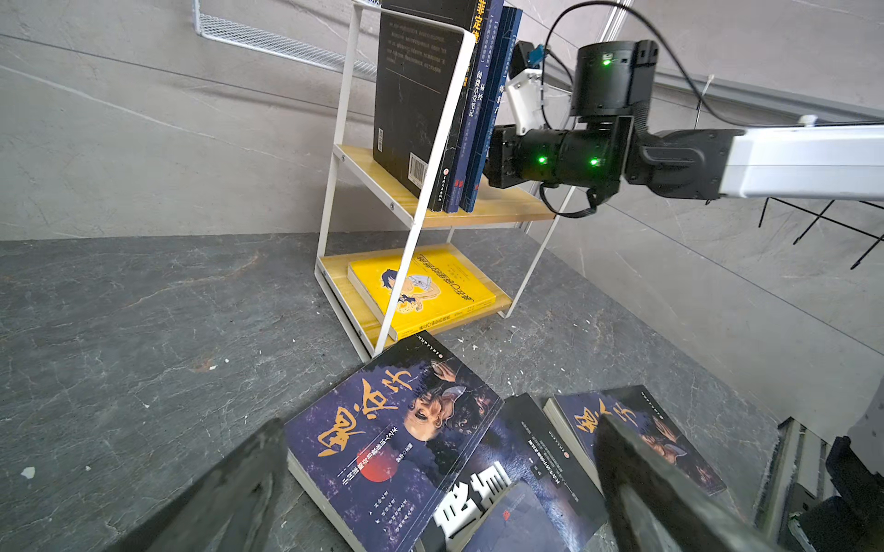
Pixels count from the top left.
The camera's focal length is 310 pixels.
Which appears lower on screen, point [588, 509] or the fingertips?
point [588, 509]
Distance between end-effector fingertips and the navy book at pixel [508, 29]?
about 30.9 centimeters
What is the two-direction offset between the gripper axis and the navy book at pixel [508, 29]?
5.9 centimeters to the right; 13.8 centimeters up
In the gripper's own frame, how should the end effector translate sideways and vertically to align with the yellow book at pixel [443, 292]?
0.4 centimeters to the right; 17.4 centimeters down
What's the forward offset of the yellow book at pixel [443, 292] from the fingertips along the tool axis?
about 36.3 centimeters
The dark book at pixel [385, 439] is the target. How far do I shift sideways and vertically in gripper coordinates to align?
5.6 centimeters to the left; 19.8 centimeters down
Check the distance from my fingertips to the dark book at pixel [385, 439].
about 24.8 centimeters
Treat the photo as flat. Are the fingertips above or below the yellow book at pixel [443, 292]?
below
